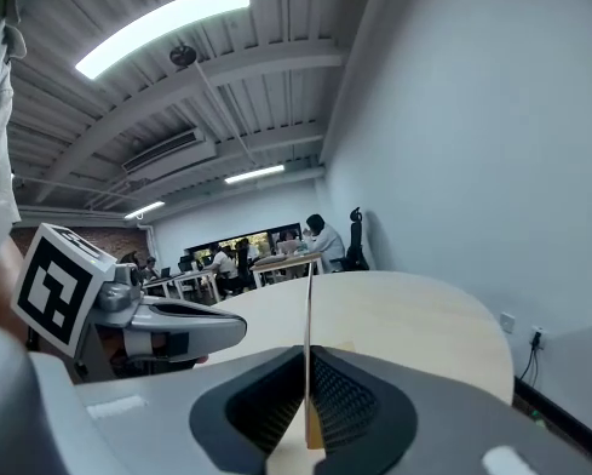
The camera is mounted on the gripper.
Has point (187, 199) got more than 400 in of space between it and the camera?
No.
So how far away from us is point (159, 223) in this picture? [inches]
169.0 in.
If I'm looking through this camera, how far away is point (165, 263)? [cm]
428.0 cm.
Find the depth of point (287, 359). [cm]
8.8 cm.
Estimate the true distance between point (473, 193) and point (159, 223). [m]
5.763 m.
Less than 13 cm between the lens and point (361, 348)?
No.
